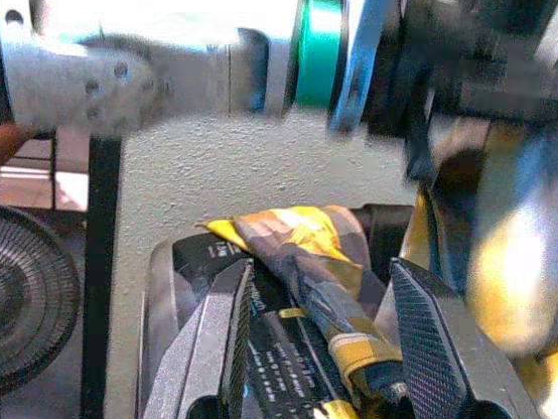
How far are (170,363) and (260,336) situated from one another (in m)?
0.178

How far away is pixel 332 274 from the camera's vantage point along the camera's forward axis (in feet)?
0.957

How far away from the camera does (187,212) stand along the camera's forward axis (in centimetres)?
51.5

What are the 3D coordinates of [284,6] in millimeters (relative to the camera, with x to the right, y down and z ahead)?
(2, -77, 157)

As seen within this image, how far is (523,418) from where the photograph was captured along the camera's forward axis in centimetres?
6.3

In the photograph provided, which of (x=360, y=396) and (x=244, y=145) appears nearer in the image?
(x=360, y=396)

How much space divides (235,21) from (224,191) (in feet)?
1.189

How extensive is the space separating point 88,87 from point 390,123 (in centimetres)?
12.2

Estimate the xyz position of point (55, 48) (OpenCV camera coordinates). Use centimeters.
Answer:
(-8.3, -5.9, 15.3)

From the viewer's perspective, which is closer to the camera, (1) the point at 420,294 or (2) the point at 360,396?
(1) the point at 420,294

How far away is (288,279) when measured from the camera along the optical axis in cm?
29.0

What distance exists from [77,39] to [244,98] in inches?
2.57

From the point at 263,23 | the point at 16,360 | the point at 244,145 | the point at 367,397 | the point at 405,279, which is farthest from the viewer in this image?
the point at 16,360

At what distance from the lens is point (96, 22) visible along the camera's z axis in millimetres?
152

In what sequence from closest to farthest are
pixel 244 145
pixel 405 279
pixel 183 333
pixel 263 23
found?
pixel 183 333, pixel 405 279, pixel 263 23, pixel 244 145

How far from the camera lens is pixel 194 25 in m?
0.156

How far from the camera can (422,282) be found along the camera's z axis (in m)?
0.093

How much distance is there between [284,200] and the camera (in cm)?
53.1

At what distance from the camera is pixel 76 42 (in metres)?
0.153

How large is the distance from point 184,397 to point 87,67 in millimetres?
135

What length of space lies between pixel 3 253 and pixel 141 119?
0.582 m

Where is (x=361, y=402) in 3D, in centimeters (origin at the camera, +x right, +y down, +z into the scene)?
(4.2, 9.8, 20.6)

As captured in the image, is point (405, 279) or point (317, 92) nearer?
point (405, 279)
